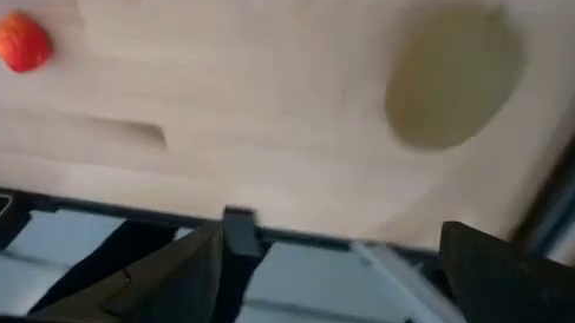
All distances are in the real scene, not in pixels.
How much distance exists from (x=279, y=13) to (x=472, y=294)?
0.172 meters

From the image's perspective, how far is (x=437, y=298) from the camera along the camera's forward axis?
0.893 ft

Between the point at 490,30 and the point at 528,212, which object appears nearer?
the point at 490,30

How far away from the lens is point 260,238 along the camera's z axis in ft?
1.159

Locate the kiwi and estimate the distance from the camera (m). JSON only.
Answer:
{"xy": [456, 74], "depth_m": 0.215}

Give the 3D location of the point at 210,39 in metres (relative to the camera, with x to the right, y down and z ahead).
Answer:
(-0.045, -0.072, 0.228)

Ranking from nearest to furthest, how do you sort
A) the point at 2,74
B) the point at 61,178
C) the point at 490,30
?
the point at 490,30
the point at 2,74
the point at 61,178

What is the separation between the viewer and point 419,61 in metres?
0.213

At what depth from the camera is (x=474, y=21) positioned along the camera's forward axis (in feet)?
0.636

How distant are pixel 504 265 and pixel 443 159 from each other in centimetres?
19.2

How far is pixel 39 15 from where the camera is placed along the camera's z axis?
9.34 inches

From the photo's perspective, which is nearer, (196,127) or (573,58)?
(573,58)

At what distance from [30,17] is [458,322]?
1.116 feet

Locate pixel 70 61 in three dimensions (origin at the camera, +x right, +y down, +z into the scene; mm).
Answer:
(-144, -66, 256)

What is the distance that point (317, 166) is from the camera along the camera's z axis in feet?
0.930

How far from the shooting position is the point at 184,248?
0.086m

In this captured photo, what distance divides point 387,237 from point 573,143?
0.151 meters

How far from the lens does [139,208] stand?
0.360m
